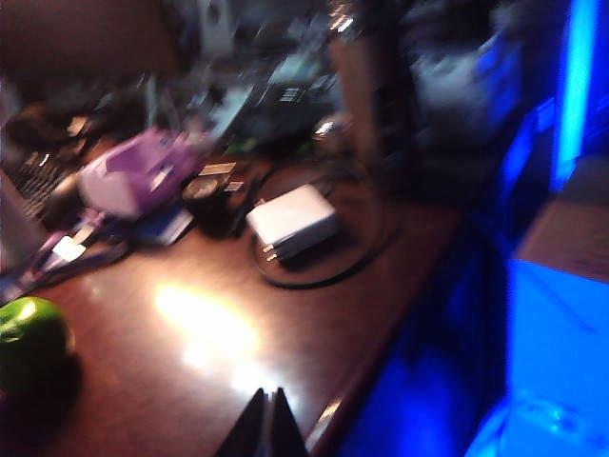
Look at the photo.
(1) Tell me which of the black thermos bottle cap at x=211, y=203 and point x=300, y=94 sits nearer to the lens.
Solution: the black thermos bottle cap at x=211, y=203
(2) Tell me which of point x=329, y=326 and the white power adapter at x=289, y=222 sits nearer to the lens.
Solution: point x=329, y=326
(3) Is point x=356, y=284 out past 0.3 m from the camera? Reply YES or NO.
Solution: YES
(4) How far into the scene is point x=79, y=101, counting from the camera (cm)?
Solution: 100.2 cm
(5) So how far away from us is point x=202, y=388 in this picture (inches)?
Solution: 13.7 in
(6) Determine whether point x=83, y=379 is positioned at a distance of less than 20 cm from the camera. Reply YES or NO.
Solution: NO
